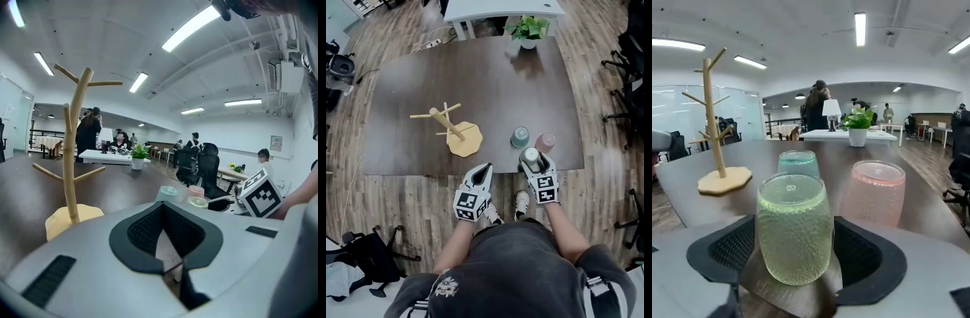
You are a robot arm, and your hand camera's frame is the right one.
Is the inverted green cup at (790,227) further away from the camera than point (875,197)? Answer: no
Let me know how far beyond point (834,165) point (840,92) sits along the viewing direction. Answer: roughly 4.493 m
How far is the inverted green cup at (790,227) from point (870,94)? Answer: roughly 5.889 m
Tell me the distance from the viewpoint to point (687,179). Answer: roughly 0.283 m
Estimate how far from the lens point (725,161) is. Answer: roughly 0.470 m
depth from camera for point (870,94) Answer: roughly 4.591 m
From where this photo was taken, how far away is point (881,90)? Answer: roughly 4.384 m
How far do you reckon point (834,165) is from point (840,92)? Answer: roughly 5.498 m
